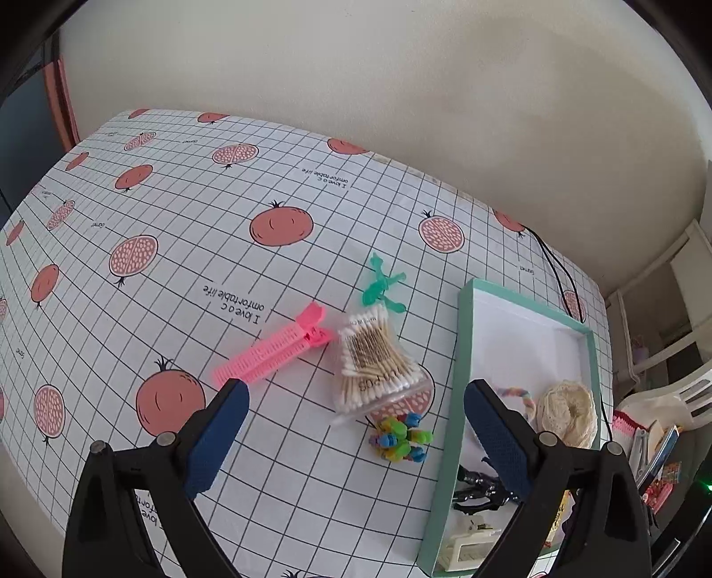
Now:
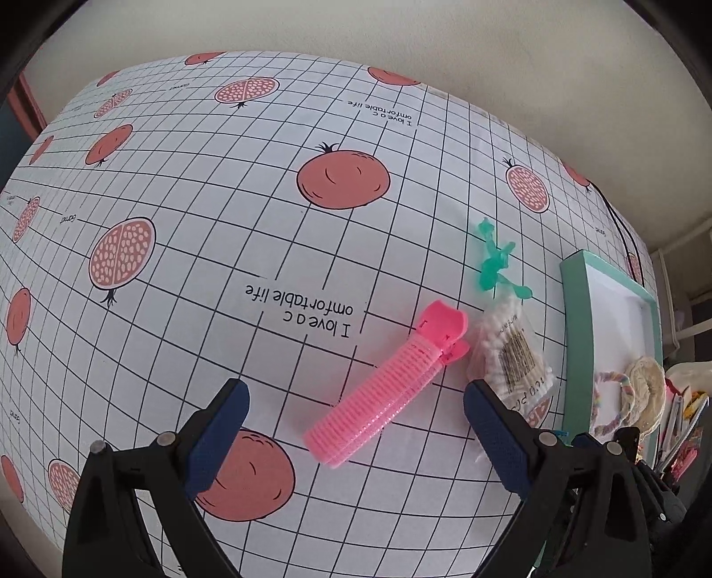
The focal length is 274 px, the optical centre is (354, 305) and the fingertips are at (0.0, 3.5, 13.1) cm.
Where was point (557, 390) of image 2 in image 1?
[439, 394]
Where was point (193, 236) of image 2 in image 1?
[180, 253]
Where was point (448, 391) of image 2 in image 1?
[322, 372]
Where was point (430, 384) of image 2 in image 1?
[305, 361]
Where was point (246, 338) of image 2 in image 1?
[197, 316]
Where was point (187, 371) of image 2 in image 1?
[158, 330]
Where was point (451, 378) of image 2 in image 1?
[325, 362]
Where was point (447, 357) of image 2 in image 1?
[315, 341]
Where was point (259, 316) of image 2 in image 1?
[207, 304]
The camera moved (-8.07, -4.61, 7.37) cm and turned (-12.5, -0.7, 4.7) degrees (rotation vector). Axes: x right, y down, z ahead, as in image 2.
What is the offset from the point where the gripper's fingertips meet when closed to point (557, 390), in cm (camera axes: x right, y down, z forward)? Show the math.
In image 1: (439, 394)
Lens distortion: too large to triangulate
Estimated depth ≈ 17.2 cm
Right of the camera ≈ 16.8 cm
Down from the camera ≈ 7.0 cm
Offset = (right, down, depth) − fingertips = (16.8, 7.0, 17.2) − (0.0, 3.5, 13.1) = (16.8, 3.5, 4.1) cm
Between the fingers? no
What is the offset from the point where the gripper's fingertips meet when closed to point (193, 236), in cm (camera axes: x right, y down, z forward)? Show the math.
In image 1: (180, 253)
Lens distortion: significant, but it mostly cancels in the depth
With the camera's turn undone = (180, 253) rotated by (12.5, 0.7, -4.7) degrees = (168, 204)
Parallax in y = 204 − 236 = -32 px
Pixels from centre = 204 − 305 = -101 px
Depth = (focal length × move down − pixels from centre × move ahead) / parallax = (274 × (-4.61) − (-101) × 7.37) / (-32) = (-1263.14 − (-744.37)) / (-32) = -518.77 / (-32) = 16.2 cm
Right of the camera ≈ -11.2 cm
Down from the camera ≈ -4.8 cm
Offset = (right, down, depth) − fingertips = (-11.2, -4.8, 16.2) − (0.0, 3.5, 13.1) = (-11.2, -8.3, 3.1) cm
Between the fingers? no
